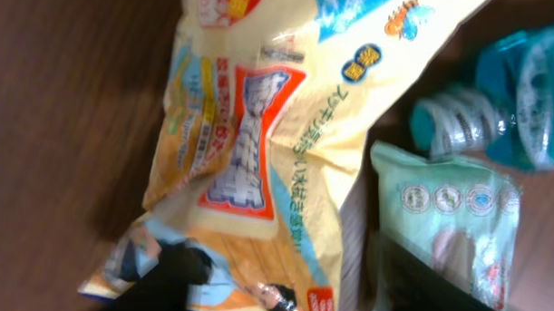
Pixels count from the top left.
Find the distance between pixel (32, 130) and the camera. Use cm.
Pixel (32, 130) sits about 16.1 centimetres away.
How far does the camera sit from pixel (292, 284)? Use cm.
Around 12.5 centimetres.
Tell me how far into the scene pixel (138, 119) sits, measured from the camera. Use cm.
That's 16.4 centimetres.
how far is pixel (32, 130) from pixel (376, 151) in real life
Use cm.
19.2 centimetres
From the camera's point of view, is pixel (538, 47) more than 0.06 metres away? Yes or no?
Yes.
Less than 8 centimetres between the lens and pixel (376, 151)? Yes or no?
No.
